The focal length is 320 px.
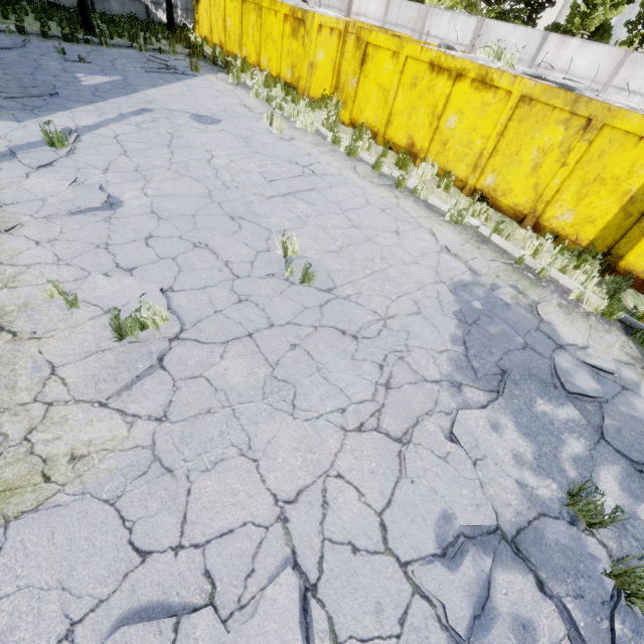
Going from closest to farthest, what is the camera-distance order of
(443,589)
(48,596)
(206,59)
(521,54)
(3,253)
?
(48,596), (443,589), (3,253), (521,54), (206,59)

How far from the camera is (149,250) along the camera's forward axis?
4648 mm

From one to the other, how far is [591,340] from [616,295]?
1636 millimetres

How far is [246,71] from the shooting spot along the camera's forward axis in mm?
14516

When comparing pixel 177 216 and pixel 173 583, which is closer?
pixel 173 583

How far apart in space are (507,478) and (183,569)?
299 centimetres

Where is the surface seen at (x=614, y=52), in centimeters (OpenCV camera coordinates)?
(977, -899, 1076)

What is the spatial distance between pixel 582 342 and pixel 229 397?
533 cm

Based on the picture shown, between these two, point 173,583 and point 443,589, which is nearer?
point 173,583

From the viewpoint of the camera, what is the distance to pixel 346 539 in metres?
2.59

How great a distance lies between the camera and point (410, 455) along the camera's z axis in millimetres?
3158

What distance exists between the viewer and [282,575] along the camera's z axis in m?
2.28

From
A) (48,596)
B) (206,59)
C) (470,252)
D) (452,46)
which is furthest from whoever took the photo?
(206,59)

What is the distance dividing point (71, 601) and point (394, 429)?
2.78 meters

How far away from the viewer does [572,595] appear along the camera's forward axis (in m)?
2.56

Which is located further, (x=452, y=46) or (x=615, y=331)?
(x=452, y=46)

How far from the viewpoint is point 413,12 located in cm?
1559

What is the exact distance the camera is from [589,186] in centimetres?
670

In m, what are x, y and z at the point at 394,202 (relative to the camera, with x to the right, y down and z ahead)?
(1.71, -2.79, 7.55)

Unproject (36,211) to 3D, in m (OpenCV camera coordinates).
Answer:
(-4.23, -1.63, 4.77)

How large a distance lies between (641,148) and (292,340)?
7.41 meters

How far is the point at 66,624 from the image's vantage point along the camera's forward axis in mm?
1989

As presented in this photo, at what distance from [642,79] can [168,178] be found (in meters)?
14.9
